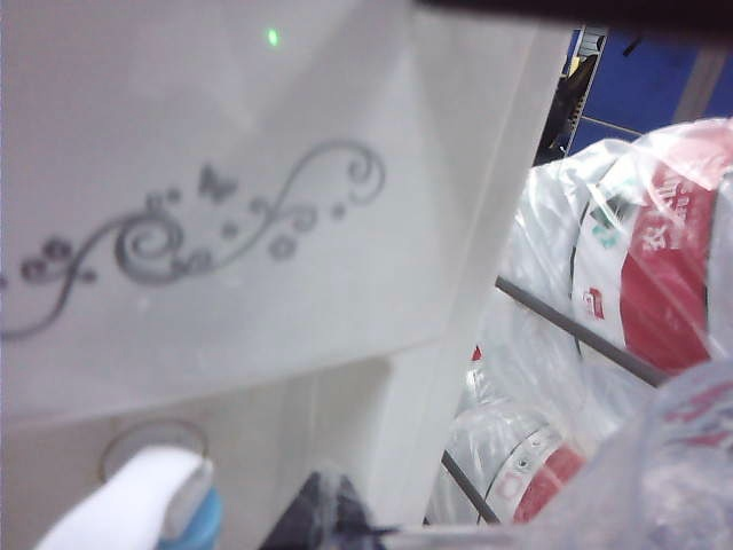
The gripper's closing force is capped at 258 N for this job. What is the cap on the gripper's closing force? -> The gripper's closing force is capped at 258 N.
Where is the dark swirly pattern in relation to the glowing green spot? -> The swirly pattern is below the green spot, on the same white panel.
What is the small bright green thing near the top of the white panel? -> A glowing green light
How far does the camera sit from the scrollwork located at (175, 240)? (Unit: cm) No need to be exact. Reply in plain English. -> Looking through the camera, the scrollwork located at (175, 240) is about 11 cm away.
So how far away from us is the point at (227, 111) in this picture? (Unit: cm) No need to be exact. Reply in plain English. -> Measured from the camera, the point at (227, 111) is 10 cm away.
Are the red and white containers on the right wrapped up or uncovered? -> Wrapped in clear plastic
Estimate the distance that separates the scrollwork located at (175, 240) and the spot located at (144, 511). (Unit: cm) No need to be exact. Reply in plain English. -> The estimated distance from the spot located at (144, 511) to the scrollwork located at (175, 240) is 6 cm.
